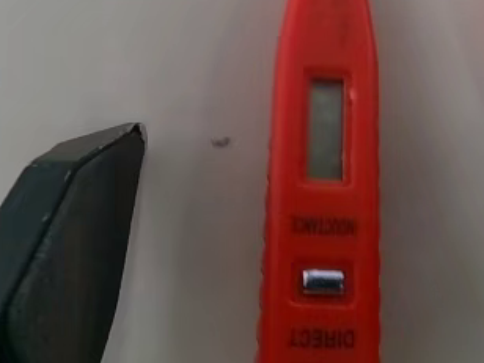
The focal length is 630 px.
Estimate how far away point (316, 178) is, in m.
0.091
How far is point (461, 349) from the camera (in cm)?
9.4
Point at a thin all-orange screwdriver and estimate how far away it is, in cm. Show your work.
Location: (319, 190)
Edge pixels: (271, 128), (377, 128)
Size in the image = 377 - 271 = 106 px
True size ≈ 1.6 cm
Distance from the camera = focal length * true size / size in the image = 630 * 1.6 / 106 = 9.5 cm
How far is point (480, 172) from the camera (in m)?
0.103
